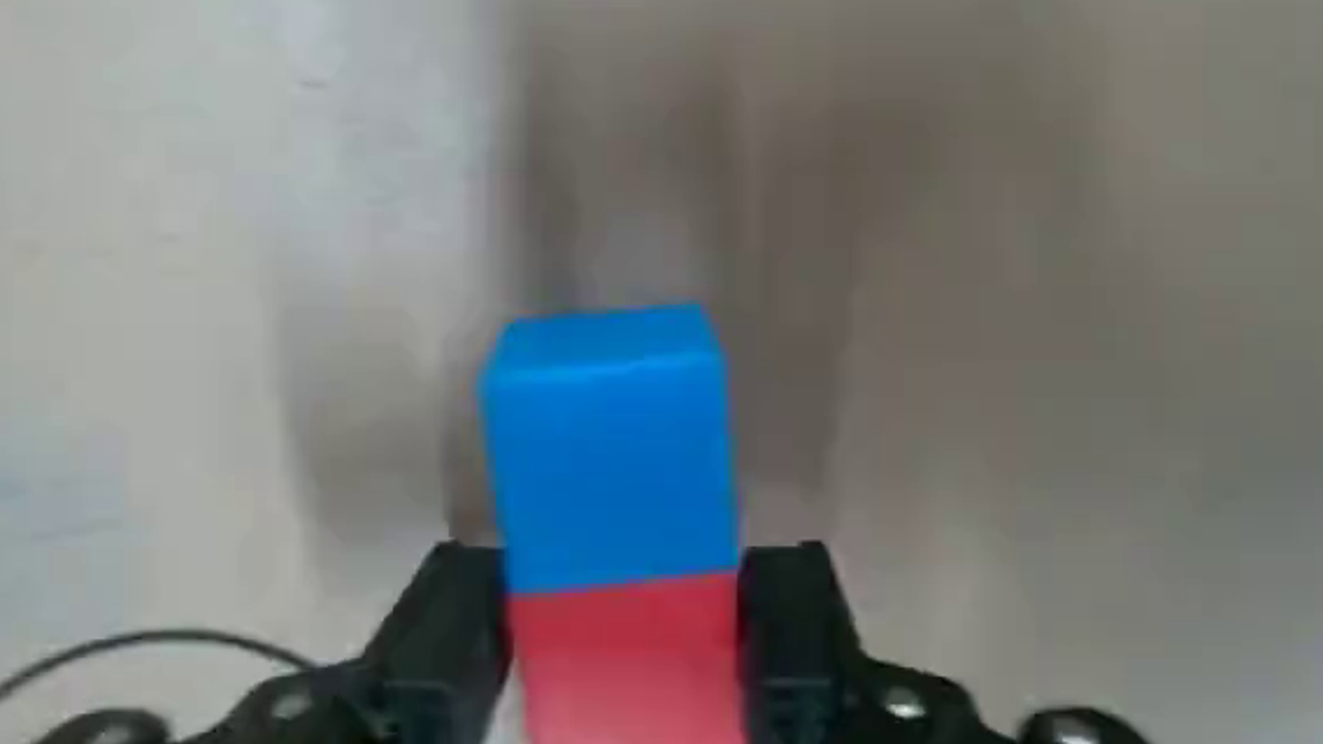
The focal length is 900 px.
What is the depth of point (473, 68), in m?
0.147
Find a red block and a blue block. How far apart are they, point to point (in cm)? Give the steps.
Red block: at (631, 696), depth: about 13.8 cm
Blue block: at (612, 461), depth: about 13.1 cm
Gap in the image plane: about 3.8 cm
Depth gap = 13.8 - 13.1 = 0.7 cm
Distance = sqrt(gap in the image plane^2 + depth gap^2) = sqrt(3.8^2 + 0.7^2) = 3.9 cm
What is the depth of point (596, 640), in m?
0.135
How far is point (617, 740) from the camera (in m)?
0.139
